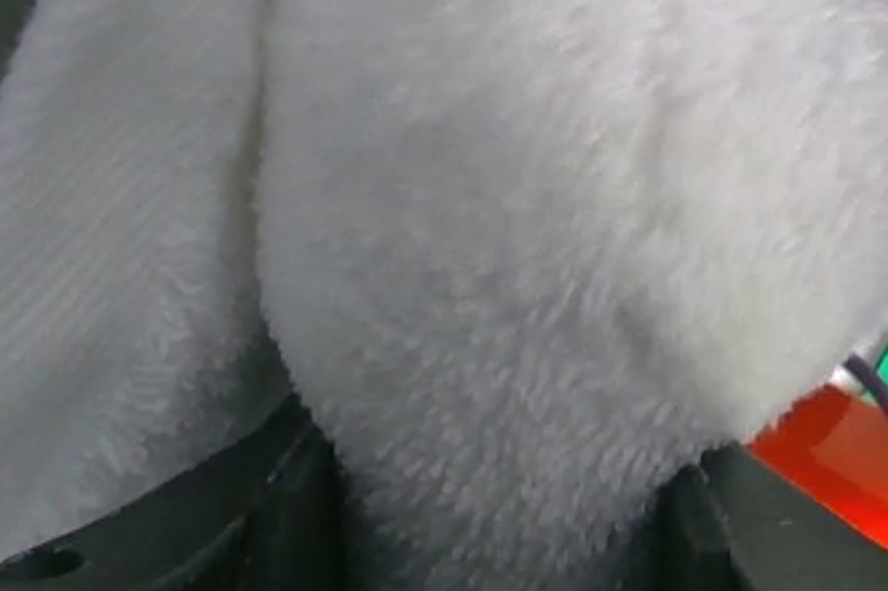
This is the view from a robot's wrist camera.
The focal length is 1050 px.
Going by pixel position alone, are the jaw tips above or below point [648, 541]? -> above
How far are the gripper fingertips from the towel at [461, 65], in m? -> about 0.065 metres
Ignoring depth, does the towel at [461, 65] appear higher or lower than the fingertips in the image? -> higher
